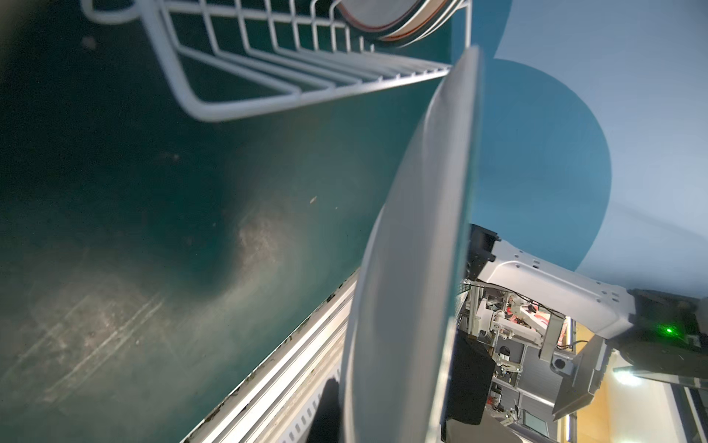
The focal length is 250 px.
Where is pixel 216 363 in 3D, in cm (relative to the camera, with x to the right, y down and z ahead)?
(-12.2, 10.9, 22.6)

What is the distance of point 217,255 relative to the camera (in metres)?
0.206

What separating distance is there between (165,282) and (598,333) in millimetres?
560

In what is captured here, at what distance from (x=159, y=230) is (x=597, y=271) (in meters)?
0.893

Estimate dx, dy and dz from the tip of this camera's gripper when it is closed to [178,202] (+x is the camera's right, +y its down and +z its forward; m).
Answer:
(-0.122, -0.073, 0.080)

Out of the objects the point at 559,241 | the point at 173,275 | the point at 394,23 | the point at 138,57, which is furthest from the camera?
the point at 559,241

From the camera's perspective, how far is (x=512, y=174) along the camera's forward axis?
62.5 centimetres

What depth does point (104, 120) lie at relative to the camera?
0.139 m

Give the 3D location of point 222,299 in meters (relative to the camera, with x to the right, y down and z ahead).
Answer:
(-0.112, 0.052, 0.218)

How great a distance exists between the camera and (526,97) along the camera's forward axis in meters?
0.537

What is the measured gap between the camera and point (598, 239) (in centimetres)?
59.4

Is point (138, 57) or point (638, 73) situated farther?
point (638, 73)

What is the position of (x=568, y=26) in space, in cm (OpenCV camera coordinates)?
(40.3, -36.2, 45.8)

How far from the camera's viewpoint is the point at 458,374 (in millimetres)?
1546

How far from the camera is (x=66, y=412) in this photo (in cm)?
15.3

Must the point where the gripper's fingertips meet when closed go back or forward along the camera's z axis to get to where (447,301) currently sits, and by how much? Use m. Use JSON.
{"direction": "back", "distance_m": 0.028}

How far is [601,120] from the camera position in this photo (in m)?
0.495

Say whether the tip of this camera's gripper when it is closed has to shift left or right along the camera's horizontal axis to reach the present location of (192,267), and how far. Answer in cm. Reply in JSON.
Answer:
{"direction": "left", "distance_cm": 12.2}

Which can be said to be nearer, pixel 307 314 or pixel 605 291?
pixel 307 314

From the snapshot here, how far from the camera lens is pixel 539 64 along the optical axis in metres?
0.502

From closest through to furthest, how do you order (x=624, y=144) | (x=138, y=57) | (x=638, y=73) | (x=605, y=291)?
1. (x=138, y=57)
2. (x=605, y=291)
3. (x=638, y=73)
4. (x=624, y=144)

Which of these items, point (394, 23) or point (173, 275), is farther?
point (394, 23)

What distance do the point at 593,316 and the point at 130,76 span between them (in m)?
0.581

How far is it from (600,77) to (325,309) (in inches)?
25.31

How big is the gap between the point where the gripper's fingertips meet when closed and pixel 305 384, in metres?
0.274

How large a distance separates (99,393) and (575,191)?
32.50 inches

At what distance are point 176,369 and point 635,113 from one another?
79.6 cm
